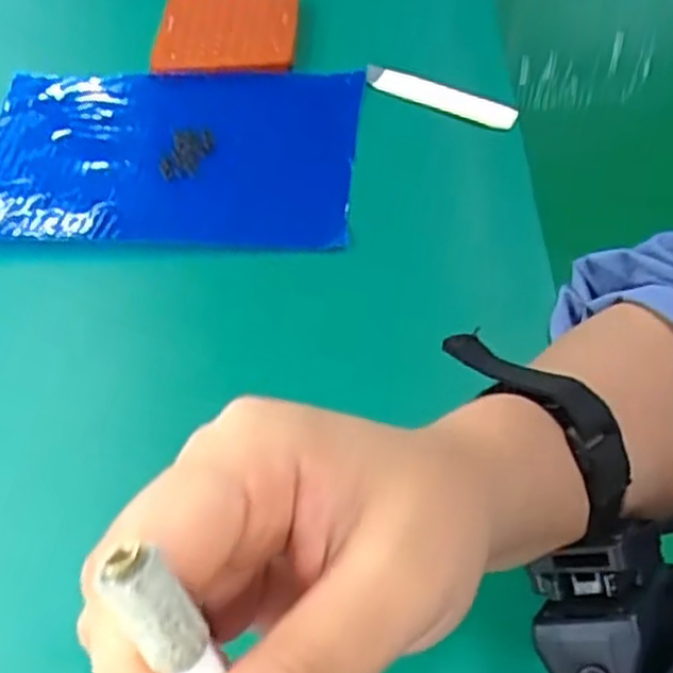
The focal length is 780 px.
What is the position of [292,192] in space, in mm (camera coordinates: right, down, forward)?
(-24, -82, 452)

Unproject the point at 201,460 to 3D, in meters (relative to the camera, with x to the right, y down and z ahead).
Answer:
(-0.026, 0.024, 0.154)

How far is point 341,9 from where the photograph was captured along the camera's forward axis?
29.35 inches

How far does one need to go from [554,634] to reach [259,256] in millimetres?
249

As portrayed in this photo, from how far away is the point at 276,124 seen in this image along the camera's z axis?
478 mm

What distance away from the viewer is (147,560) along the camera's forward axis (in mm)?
124

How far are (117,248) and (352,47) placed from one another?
1.540ft

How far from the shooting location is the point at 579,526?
239 millimetres

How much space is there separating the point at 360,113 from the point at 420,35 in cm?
36.3

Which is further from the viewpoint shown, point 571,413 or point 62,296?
point 62,296

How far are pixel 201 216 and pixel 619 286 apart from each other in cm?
22.1

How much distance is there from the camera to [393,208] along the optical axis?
436mm

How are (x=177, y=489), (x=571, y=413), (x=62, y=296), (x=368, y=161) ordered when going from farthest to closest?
(x=368, y=161) → (x=62, y=296) → (x=571, y=413) → (x=177, y=489)

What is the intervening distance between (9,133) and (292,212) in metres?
0.191

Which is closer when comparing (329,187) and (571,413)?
(571,413)

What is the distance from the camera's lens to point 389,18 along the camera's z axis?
0.738m

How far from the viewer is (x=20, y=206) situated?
0.455 meters

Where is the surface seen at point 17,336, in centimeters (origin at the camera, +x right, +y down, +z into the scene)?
(-15.6, 0.0, 40.3)

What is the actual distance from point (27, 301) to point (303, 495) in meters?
0.300

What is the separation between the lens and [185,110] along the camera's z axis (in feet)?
1.572

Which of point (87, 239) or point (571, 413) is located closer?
point (571, 413)

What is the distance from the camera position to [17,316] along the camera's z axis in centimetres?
41.1

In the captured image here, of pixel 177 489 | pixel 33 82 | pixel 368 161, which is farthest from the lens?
pixel 33 82
